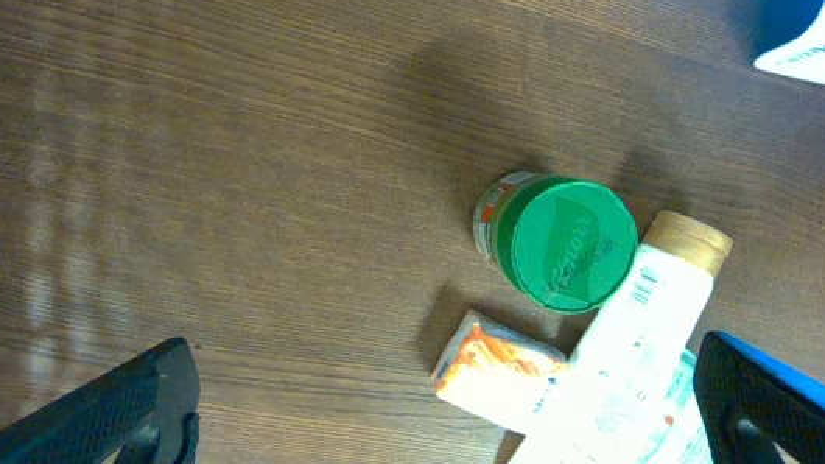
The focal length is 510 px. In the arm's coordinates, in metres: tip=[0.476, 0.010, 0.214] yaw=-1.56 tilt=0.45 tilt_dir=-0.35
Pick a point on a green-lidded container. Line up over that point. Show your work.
Green-lidded container: pixel (553, 223)
Going straight down, the gripper lands at: (386, 226)
Error right in the image: about 0.075 m
Error up in the image: about 0.011 m
Image right, in the arm's axes = (cos(yaw), sin(yaw)) = (cos(-1.56), sin(-1.56)) = (0.011, -1.000)
Image up, in the arm's axes = (-sin(yaw), cos(yaw)) = (1.000, 0.011)
Move = error right * image right + error up * image up = 0.075 * (0.011, -1.000) + 0.011 * (1.000, 0.011) = (0.012, -0.075) m
New position = tip + move = (0.476, 0.010) + (0.012, -0.075) = (0.488, -0.065) m
Length of the move = sqrt(0.012^2 + (-0.075)^2) = 0.076 m
Lined up before the move (within 0.02 m)? 0.076 >= 0.02, so no
